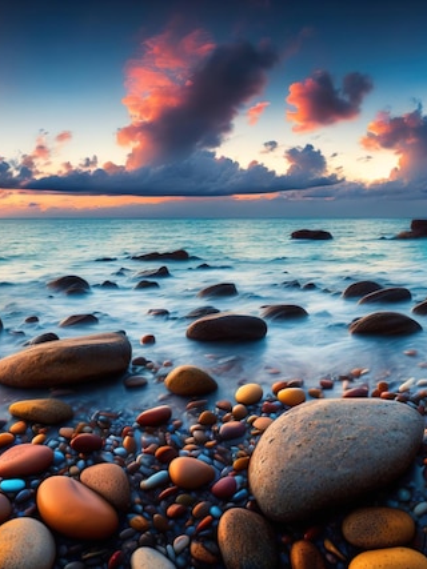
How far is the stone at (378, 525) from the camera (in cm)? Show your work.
Endpoints: (342, 533), (415, 524)
True span: about 36.5 cm
Span in the image = sqrt((415 - 342)^2 + (533 - 524)^2) = 74 px
Focal length: about 410 px
Depth = focal length * true span / span in the image = 410 * 36.5 / 74 = 202.2 cm
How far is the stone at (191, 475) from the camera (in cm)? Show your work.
Endpoints: (168, 472), (215, 472)
True span: about 27.6 cm
Span in the image = 215 - 168 = 47 px
Depth = focal length * true span / span in the image = 410 * 27.6 / 47 = 240.8 cm
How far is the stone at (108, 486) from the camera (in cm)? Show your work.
Endpoints: (83, 469), (130, 505)
True span: about 33.7 cm
Span in the image = sqrt((130 - 83)^2 + (505 - 469)^2) = 59 px
Depth = focal length * true span / span in the image = 410 * 33.7 / 59 = 234.2 cm
